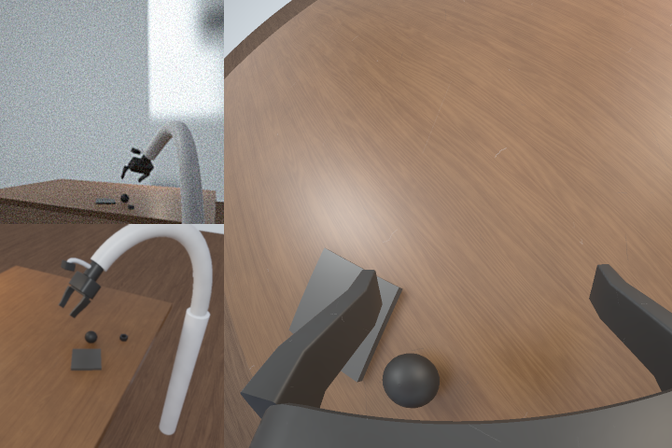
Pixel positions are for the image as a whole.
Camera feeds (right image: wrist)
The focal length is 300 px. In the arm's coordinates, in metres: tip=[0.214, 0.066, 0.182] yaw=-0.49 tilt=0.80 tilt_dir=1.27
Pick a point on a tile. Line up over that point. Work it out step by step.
Tile: at (329, 288)
Going straight down, the gripper lands at: (504, 305)
Offset right in the image ≈ -0.159 m
Offset up in the image ≈ 0.015 m
Image right, in the arm's axes = (cos(yaw), sin(yaw)) = (cos(-0.49), sin(-0.49)) = (0.882, -0.471)
Image up, in the arm's axes = (-sin(yaw), cos(yaw)) = (0.471, 0.882)
Move = offset right × image right + offset up × image up = -0.159 × (0.882, -0.471) + 0.015 × (0.471, 0.882) = (-0.133, 0.088) m
New position = tip + move = (0.214, 0.066) + (-0.133, 0.088) = (0.081, 0.154) m
Length of the move = √((-0.133)² + 0.088²) = 0.159 m
Already lined up (within 0.02 m)? 0.159 ≥ 0.02, so no
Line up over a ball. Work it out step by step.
Ball: at (411, 380)
Going straight down, the gripper lands at: (504, 305)
Offset right in the image ≈ -0.062 m
Offset up in the image ≈ -0.054 m
Image right, in the arm's axes = (cos(yaw), sin(yaw)) = (cos(-0.49), sin(-0.49)) = (0.882, -0.471)
Image up, in the arm's axes = (-sin(yaw), cos(yaw)) = (0.471, 0.882)
Move = offset right × image right + offset up × image up = -0.062 × (0.882, -0.471) + (-0.054) × (0.471, 0.882) = (-0.080, -0.018) m
New position = tip + move = (0.214, 0.066) + (-0.080, -0.018) = (0.134, 0.048) m
Length of the move = √((-0.080)² + (-0.018)²) = 0.082 m
Already lined up (within 0.02 m)? 0.082 ≥ 0.02, so no
